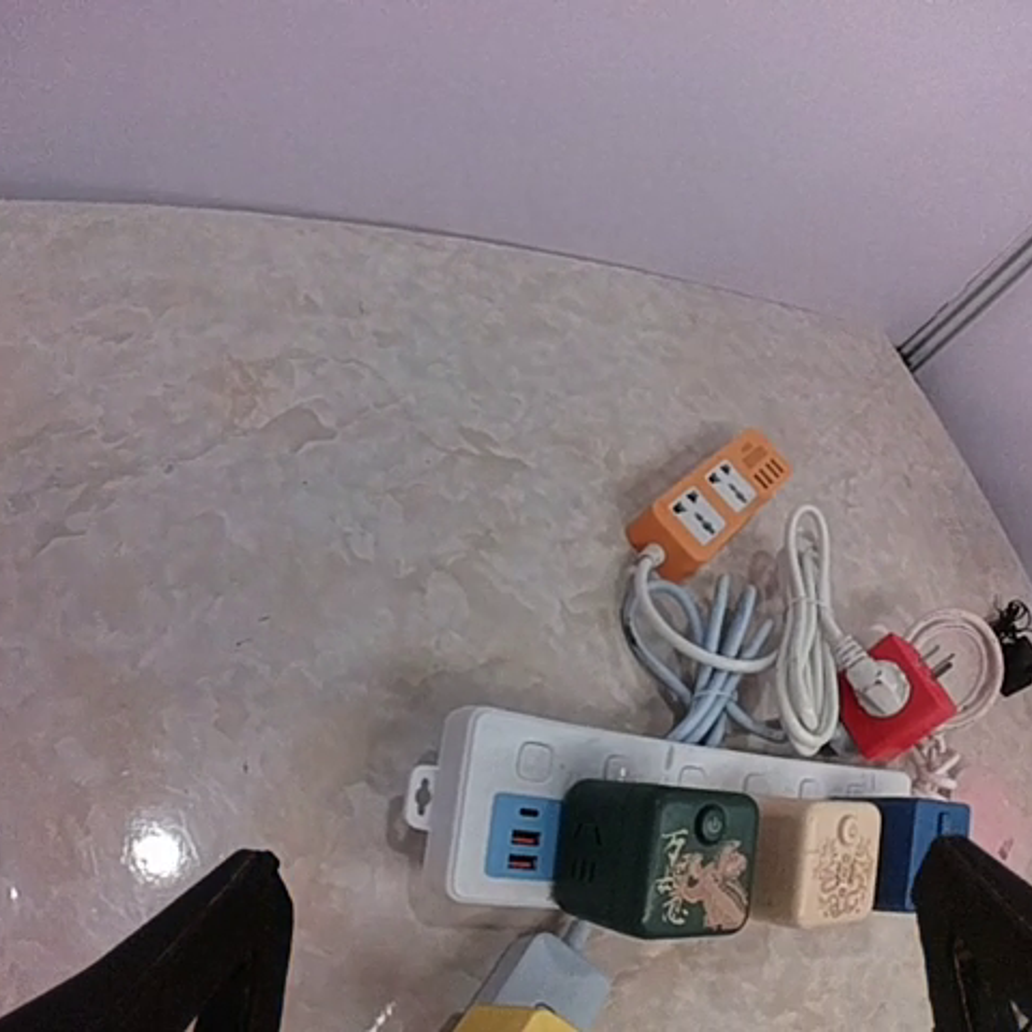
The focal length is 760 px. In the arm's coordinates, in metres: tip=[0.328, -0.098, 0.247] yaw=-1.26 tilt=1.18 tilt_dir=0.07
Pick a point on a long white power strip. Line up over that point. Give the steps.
Long white power strip: at (489, 800)
Spot straight below the gripper: (308, 963)
Offset right in the picture ≈ 0.053 m
Offset up in the picture ≈ 0.067 m
Picture right, in the arm's axes = (cos(yaw), sin(yaw)) = (cos(-1.26), sin(-1.26)) = (0.306, -0.952)
Picture up, in the arm's axes = (-sin(yaw), cos(yaw)) = (0.952, 0.306)
Move = offset right * picture right + offset up * picture up = 0.053 * (0.306, -0.952) + 0.067 * (0.952, 0.306) = (0.080, -0.030) m
Target = tip + move = (0.328, -0.098) + (0.080, -0.030) = (0.408, -0.128) m
Length of the move = sqrt(0.080^2 + (-0.030)^2) = 0.085 m
Lined up before the move (within 0.02 m)? 0.085 >= 0.02, so no
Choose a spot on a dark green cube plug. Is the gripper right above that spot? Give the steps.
Dark green cube plug: at (656, 858)
Spot straight below the gripper: (308, 963)
Offset right in the picture ≈ 0.096 m
Offset up in the picture ≈ 0.038 m
Picture right, in the arm's axes = (cos(yaw), sin(yaw)) = (cos(-1.26), sin(-1.26)) = (0.306, -0.952)
Picture up, in the arm's axes = (-sin(yaw), cos(yaw)) = (0.952, 0.306)
Move = offset right * picture right + offset up * picture up = 0.096 * (0.306, -0.952) + 0.038 * (0.952, 0.306) = (0.066, -0.080) m
Target = tip + move = (0.328, -0.098) + (0.066, -0.080) = (0.394, -0.178) m
Length of the move = sqrt(0.066^2 + (-0.080)^2) = 0.104 m
Lined up (within 0.02 m)? 0.104 >= 0.02, so no
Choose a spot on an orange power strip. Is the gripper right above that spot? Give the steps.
Orange power strip: at (704, 510)
Spot straight below the gripper: (308, 963)
Offset right in the picture ≈ 0.200 m
Offset up in the picture ≈ 0.283 m
Picture right, in the arm's axes = (cos(yaw), sin(yaw)) = (cos(-1.26), sin(-1.26)) = (0.306, -0.952)
Picture up, in the arm's axes = (-sin(yaw), cos(yaw)) = (0.952, 0.306)
Move = offset right * picture right + offset up * picture up = 0.200 * (0.306, -0.952) + 0.283 * (0.952, 0.306) = (0.331, -0.104) m
Target = tip + move = (0.328, -0.098) + (0.331, -0.104) = (0.659, -0.202) m
Length of the move = sqrt(0.331^2 + (-0.104)^2) = 0.347 m
Lined up (within 0.02 m)? 0.347 >= 0.02, so no
